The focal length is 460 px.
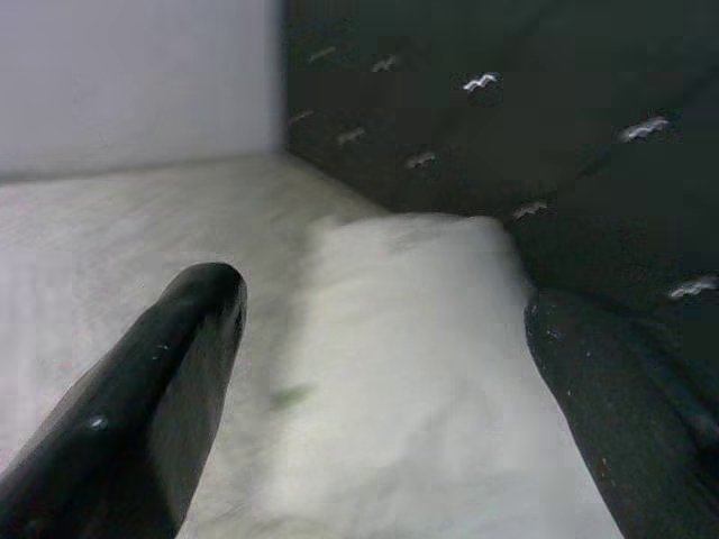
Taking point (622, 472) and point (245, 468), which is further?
point (245, 468)

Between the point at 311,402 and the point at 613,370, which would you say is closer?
the point at 613,370

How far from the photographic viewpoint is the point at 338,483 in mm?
372

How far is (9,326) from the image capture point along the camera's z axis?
0.634 meters

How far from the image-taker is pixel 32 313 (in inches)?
25.98

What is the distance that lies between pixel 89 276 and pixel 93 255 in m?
0.069

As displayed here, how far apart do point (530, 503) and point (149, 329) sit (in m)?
0.367

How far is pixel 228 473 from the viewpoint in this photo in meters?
0.469

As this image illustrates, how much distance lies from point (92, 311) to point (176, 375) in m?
0.720

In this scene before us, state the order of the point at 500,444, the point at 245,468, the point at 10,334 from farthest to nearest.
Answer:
the point at 10,334
the point at 245,468
the point at 500,444

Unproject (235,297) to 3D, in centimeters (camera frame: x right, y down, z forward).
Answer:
(-2.7, 0.6, 9.5)

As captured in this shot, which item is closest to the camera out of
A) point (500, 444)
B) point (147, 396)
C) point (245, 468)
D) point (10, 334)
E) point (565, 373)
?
point (147, 396)

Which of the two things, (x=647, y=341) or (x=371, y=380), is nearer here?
(x=647, y=341)

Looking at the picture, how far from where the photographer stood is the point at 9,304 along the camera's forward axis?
2.210 feet

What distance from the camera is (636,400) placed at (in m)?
0.067

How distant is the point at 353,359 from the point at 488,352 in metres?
0.132

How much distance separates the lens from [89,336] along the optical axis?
0.630 m

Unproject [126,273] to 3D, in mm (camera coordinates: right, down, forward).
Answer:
(-404, 9, 775)

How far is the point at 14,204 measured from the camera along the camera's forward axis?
3.112 ft

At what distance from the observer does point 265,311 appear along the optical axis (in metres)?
0.714

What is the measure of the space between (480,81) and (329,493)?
0.693 meters

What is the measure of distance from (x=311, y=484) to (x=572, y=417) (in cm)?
33.8

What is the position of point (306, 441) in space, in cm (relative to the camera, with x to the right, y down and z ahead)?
(-5.0, 15.2, 39.9)
